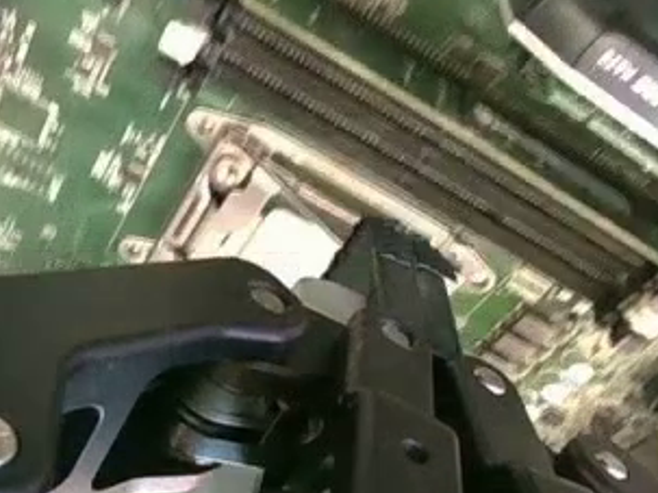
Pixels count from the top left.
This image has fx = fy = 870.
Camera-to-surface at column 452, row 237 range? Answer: 25.3 cm
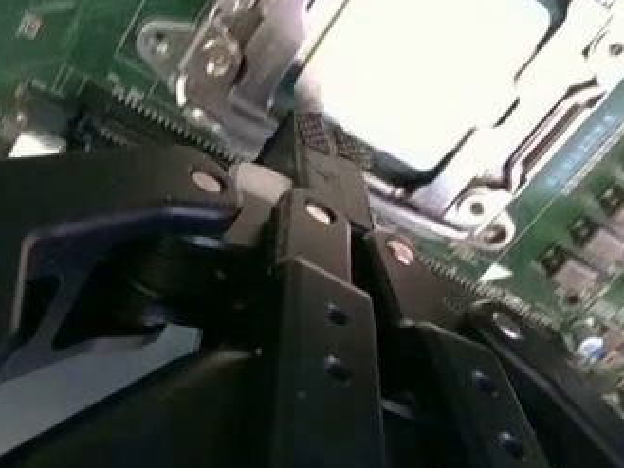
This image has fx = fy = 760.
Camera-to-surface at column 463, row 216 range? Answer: 18.1 cm
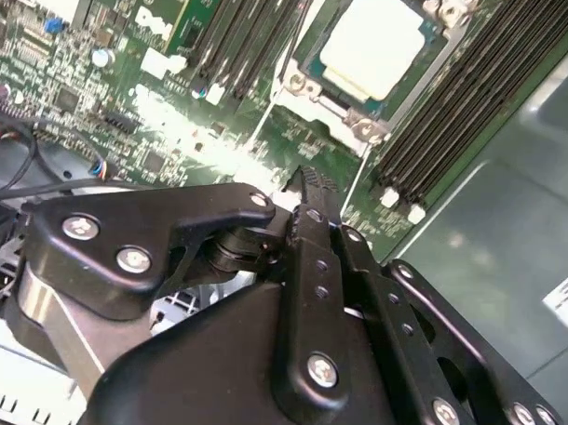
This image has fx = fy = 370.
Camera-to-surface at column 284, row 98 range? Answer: 20.7 cm
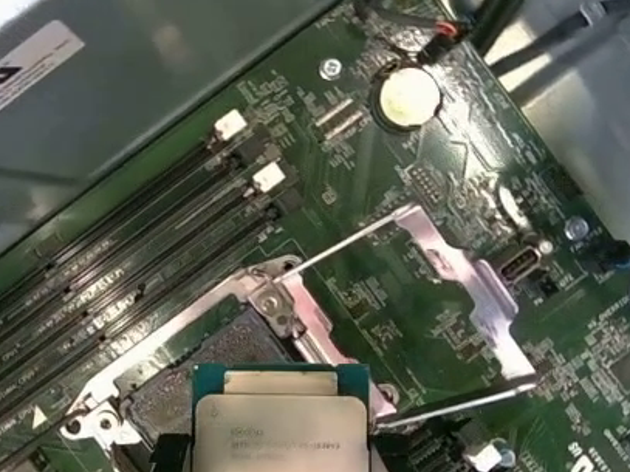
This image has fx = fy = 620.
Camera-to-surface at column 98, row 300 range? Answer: 20.5 cm
